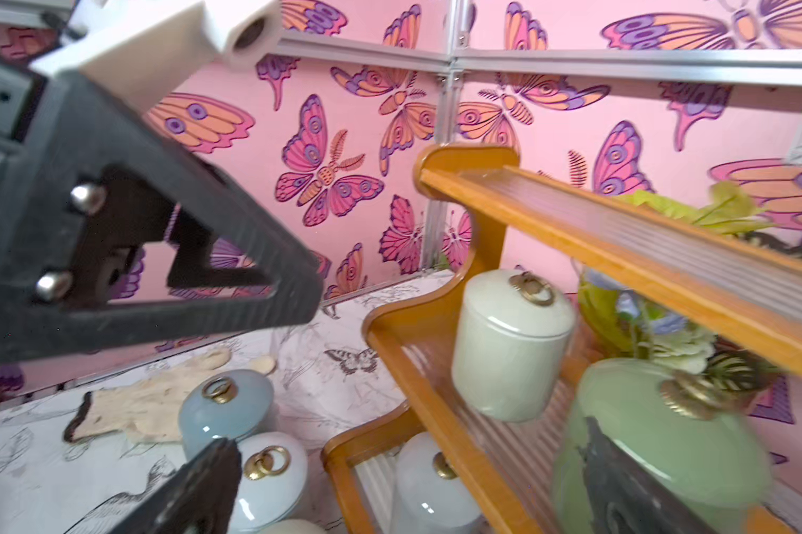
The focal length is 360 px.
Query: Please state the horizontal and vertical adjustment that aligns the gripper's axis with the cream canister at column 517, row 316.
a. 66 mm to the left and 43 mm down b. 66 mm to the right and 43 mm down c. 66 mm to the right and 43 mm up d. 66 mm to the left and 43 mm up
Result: b. 66 mm to the right and 43 mm down
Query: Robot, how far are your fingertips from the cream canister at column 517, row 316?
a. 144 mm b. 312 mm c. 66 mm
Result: a. 144 mm
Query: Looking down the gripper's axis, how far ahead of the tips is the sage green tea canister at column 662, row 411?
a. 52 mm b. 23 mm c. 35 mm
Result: a. 52 mm
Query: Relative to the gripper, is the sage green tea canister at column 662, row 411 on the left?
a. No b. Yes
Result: a. No
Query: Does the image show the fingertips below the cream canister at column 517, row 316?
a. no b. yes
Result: b. yes
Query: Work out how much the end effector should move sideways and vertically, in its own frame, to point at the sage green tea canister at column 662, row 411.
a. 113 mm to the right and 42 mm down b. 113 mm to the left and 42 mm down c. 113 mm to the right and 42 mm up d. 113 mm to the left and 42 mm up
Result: a. 113 mm to the right and 42 mm down
